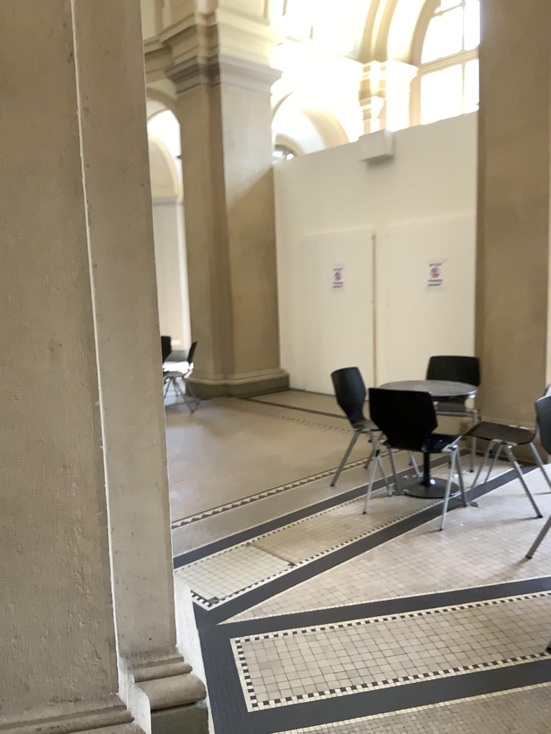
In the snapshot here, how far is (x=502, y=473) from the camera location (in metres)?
4.38

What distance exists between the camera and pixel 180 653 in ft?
7.39

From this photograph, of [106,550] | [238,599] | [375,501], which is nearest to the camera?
[106,550]

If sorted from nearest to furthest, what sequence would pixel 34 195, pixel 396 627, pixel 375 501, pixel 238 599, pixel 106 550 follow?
pixel 34 195
pixel 106 550
pixel 396 627
pixel 238 599
pixel 375 501

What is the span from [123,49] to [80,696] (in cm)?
185

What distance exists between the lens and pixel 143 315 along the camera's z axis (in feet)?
6.04

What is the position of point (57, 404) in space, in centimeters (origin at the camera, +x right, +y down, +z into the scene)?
(-59, 11, 165)

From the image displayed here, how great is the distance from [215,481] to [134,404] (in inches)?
108

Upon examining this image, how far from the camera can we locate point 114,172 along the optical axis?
178 cm

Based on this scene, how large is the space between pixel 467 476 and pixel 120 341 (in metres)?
3.27

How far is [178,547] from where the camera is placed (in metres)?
3.42

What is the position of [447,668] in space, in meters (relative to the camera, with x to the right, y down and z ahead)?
(0.64, 1.13, 2.29)

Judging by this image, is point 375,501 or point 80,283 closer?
point 80,283

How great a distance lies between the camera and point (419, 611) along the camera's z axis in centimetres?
266

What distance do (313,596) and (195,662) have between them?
27.1 inches

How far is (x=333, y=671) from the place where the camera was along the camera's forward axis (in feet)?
7.50

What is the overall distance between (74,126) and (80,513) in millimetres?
1027

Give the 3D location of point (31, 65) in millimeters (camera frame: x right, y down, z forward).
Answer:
(-611, -746, 1535)

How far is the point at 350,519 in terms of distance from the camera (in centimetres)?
376

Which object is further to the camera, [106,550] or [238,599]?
[238,599]

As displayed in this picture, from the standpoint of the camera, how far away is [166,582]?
6.39 ft

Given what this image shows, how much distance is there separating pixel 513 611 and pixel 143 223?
2227mm
